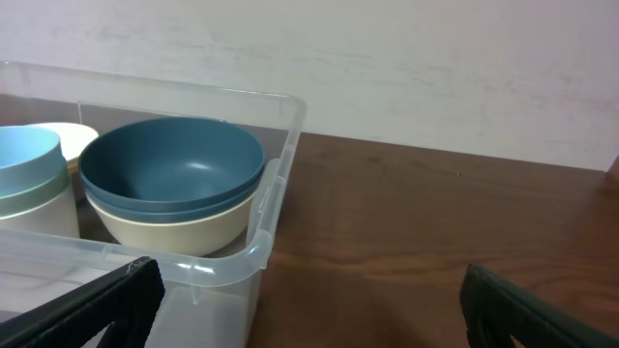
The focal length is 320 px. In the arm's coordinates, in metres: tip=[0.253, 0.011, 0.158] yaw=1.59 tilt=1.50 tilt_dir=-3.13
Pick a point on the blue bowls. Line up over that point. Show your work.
Blue bowls: at (175, 164)
Going straight down, the gripper lands: below the picture
Error right in the picture ≈ -0.156 m
Error up in the picture ≈ 0.271 m
Picture right, in the arm's axes = (cos(yaw), sin(yaw)) = (cos(1.59), sin(1.59)) = (-0.019, 1.000)
Picture up, in the arm's axes = (-sin(yaw), cos(yaw)) = (-1.000, -0.019)
Move = error right × picture right + error up × picture up = -0.156 × (-0.019, 1.000) + 0.271 × (-1.000, -0.019) = (-0.268, -0.161) m
Target = tip + move = (0.253, 0.011) + (-0.268, -0.161) = (-0.015, -0.150) m
Length of the move = √((-0.268)² + (-0.161)²) = 0.313 m
Already lined up (within 0.02 m)? 0.313 ≥ 0.02, so no
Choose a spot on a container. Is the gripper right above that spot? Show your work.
Container: at (272, 194)
Going straight down, the gripper lands: below the picture
Error right in the picture ≈ -0.024 m
Error up in the picture ≈ 0.126 m
Picture right, in the arm's axes = (cos(yaw), sin(yaw)) = (cos(1.59), sin(1.59)) = (-0.019, 1.000)
Picture up, in the arm's axes = (-sin(yaw), cos(yaw)) = (-1.000, -0.019)
Move = error right × picture right + error up × picture up = -0.024 × (-0.019, 1.000) + 0.126 × (-1.000, -0.019) = (-0.126, -0.026) m
Target = tip + move = (0.253, 0.011) + (-0.126, -0.026) = (0.127, -0.015) m
Length of the move = √((-0.126)² + (-0.026)²) = 0.129 m
Lined up (within 0.02 m)? 0.129 ≥ 0.02, so no
